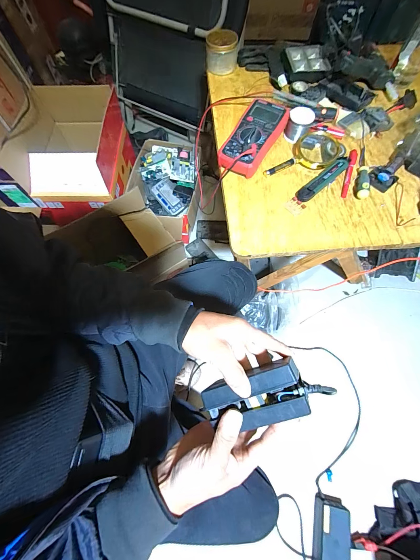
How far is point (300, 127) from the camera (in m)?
0.549
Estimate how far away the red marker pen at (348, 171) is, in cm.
54.5
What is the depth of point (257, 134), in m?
0.525
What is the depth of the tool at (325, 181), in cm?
52.6
